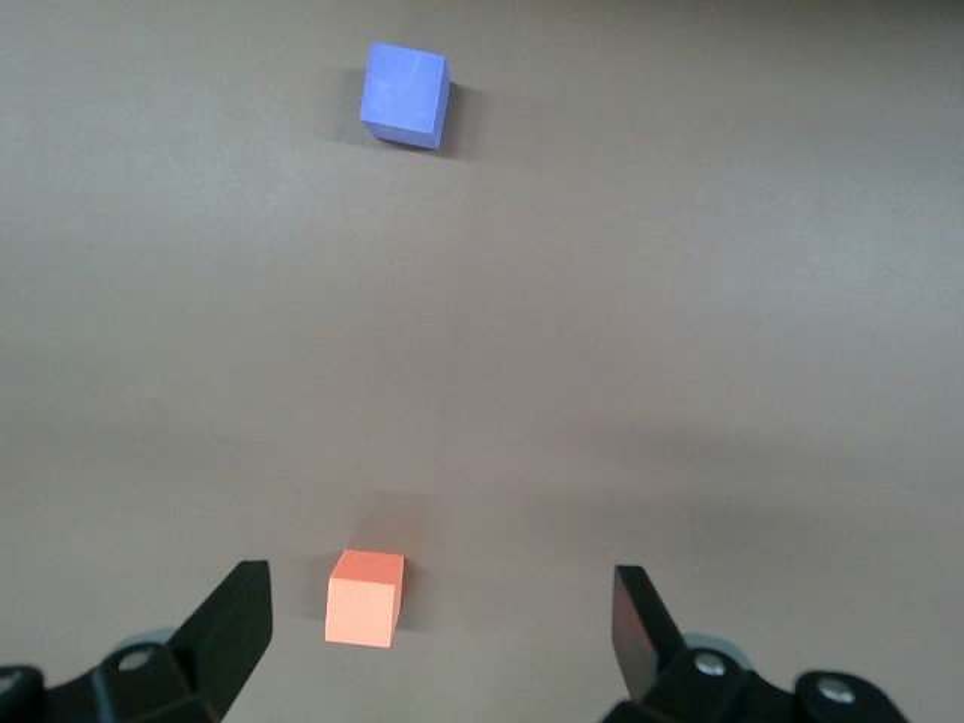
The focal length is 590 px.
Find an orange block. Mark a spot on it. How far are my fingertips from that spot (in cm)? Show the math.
Where the fingertips would meet: at (447, 576), depth ≈ 16.4 cm
Orange block: at (365, 598), depth ≈ 52.6 cm
Forward = object depth - fingertip depth = 52.6 - 16.4 = 36.2 cm
Right of the fingertips ≈ -9.8 cm
Down from the fingertips ≈ 15.3 cm
Distance = sqrt(forward^2 + right^2 + down^2) = sqrt(36.2^2 + (-9.8)^2 + 15.3^2) = 40.5 cm
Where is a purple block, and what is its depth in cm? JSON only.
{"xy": [404, 95], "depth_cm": 45.8}
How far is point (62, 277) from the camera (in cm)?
53.5
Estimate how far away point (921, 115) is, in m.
0.51
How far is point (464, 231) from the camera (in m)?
0.53
